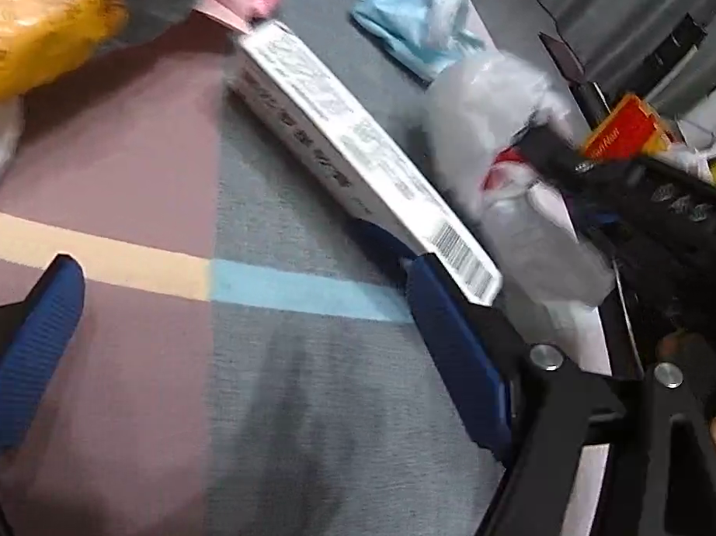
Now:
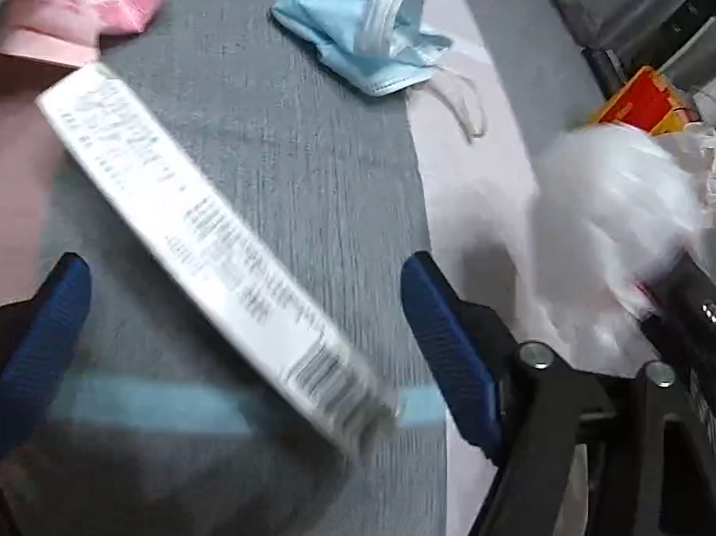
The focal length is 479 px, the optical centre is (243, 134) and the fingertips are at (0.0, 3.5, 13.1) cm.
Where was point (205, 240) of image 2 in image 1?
[368, 146]
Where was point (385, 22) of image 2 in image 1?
[446, 23]
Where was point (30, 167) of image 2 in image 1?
[199, 108]
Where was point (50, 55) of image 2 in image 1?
[225, 18]
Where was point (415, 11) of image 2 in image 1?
[462, 18]
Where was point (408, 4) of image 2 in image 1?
[460, 11]
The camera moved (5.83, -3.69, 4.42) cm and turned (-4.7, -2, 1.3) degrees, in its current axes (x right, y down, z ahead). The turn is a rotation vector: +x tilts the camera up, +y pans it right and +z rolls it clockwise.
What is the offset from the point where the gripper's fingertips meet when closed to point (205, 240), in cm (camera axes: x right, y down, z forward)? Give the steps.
Match in image 1: (368, 146)
Lens distortion: small
Without the rotation = (368, 146) rotated by (4.7, 2, -1.3) degrees = (386, 104)
Disparity in x = 386 − 205 = 181 px
Pixels from centre = 386 − 243 = 143 px
Depth = (focal length × move right − pixels from centre × move ahead) ÷ disparity = (479 × 5.83 − 143 × 4.42) ÷ 181 = (2792.57 − 632.06) ÷ 181 = 2160.51 ÷ 181 = 11.9 cm
Right of the camera = (x − centre x) × depth ÷ focal length = (205 − 243) × 11.9 ÷ 479 = -0.9 cm
Down from the camera = (y − centre y) × depth ÷ focal length = (240 − 134) × 11.9 ÷ 479 = 2.6 cm
Offset = (right, down, depth) − fingertips = (-0.9, 2.6, 11.9) − (0.0, 3.5, 13.1) = (-0.9, -0.9, -1.2) cm
If I closed now, would that point be between the fingertips? maybe
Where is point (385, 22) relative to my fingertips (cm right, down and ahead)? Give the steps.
Match in image 1: (446, 23)
Lens distortion: too large to triangulate
Depth by eye ≈ 18.7 cm
Right of the camera ≈ 5.8 cm
Down from the camera ≈ -4.6 cm
Offset = (right, down, depth) − fingertips = (5.8, -4.6, 18.7) − (0.0, 3.5, 13.1) = (5.8, -8.1, 5.6) cm
If I closed now, would that point be between the fingertips? no
